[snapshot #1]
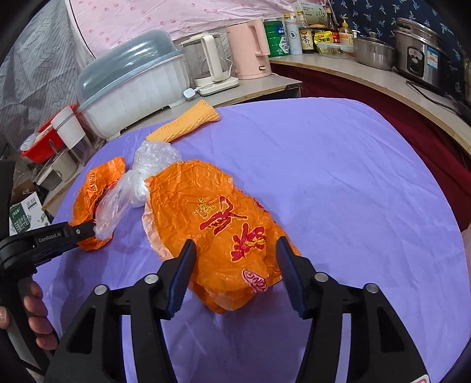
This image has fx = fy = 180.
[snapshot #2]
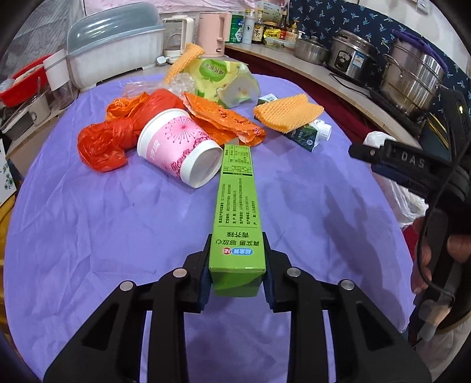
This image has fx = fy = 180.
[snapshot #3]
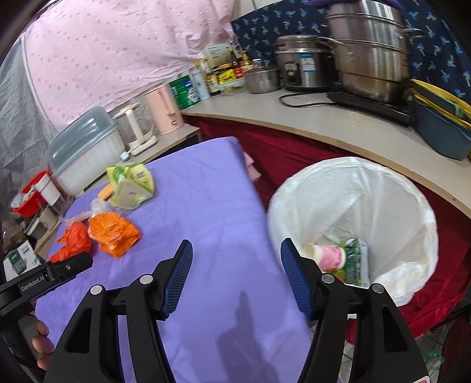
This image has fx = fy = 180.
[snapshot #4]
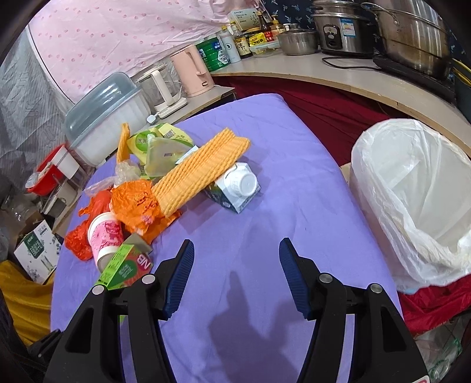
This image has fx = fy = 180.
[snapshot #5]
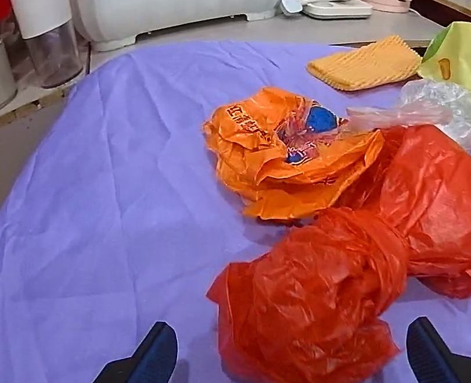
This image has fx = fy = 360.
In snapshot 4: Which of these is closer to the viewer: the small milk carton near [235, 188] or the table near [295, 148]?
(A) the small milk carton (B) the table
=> (A) the small milk carton
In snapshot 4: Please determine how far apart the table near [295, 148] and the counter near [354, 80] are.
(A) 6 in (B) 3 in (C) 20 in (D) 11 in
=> (D) 11 in
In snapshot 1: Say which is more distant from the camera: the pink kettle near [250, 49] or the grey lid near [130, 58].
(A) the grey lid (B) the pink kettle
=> (B) the pink kettle
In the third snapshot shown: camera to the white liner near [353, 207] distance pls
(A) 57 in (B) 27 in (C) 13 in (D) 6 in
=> (C) 13 in
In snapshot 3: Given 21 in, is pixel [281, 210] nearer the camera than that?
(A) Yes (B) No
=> (A) Yes
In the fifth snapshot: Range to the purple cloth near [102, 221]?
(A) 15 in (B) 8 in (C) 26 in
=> (B) 8 in
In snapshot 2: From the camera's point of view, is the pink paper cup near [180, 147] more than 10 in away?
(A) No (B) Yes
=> (A) No
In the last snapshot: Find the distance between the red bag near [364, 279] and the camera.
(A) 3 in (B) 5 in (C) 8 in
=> (B) 5 in
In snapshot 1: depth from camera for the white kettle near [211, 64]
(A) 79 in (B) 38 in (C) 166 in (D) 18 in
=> (D) 18 in
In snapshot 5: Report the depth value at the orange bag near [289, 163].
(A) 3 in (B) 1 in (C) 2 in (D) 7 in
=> (D) 7 in
